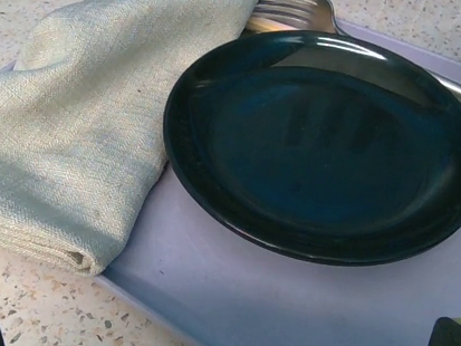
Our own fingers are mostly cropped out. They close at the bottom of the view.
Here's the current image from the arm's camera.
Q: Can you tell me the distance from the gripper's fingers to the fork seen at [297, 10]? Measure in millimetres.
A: about 236 mm
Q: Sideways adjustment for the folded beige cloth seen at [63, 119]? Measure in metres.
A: left by 0.070 m
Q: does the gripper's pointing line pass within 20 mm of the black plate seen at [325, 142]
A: no
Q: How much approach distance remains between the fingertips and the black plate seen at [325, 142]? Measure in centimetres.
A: about 13.0 cm
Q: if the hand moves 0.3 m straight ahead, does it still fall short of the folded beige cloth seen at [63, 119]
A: no
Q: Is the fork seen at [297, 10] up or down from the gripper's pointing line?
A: up
